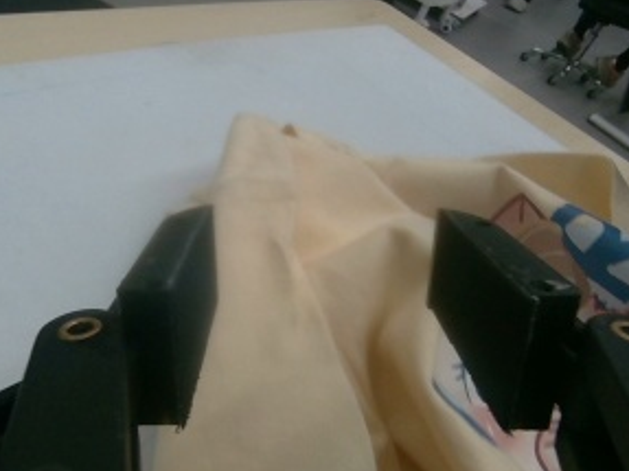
- How far do you reckon the spot at 494,301 is from the spot at 266,395 (mm)? Just the number.
= 52
- Tell me how far into the scene the spot at 266,395 sits, measured from the camera. [mm] Just the number.
= 103
- How far back from the lens is the spot at 402,178 (mm)? Just the number.
= 220
